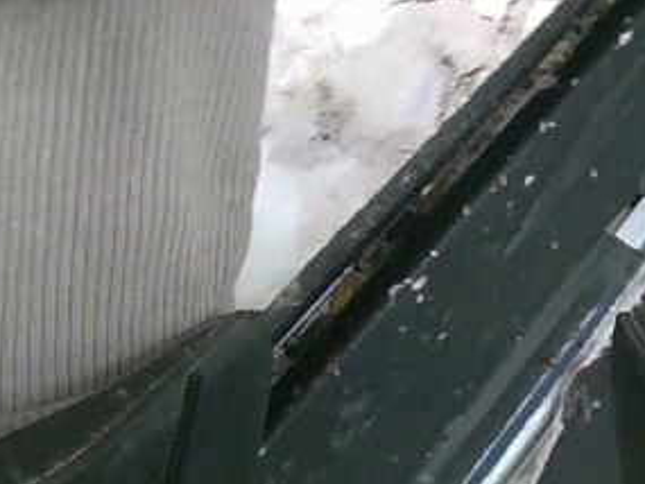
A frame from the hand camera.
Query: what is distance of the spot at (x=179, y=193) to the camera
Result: ~15.2 centimeters
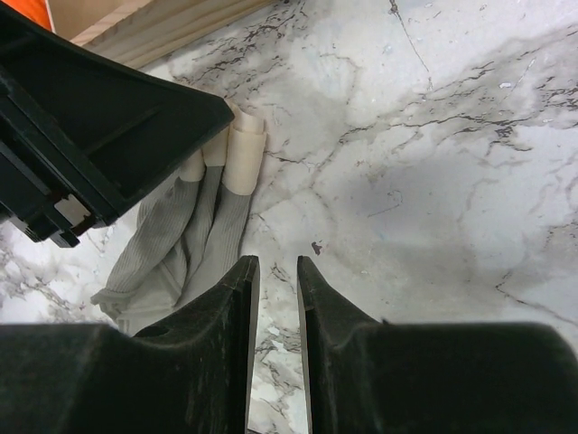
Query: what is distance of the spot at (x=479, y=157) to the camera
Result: ~14.8 centimeters
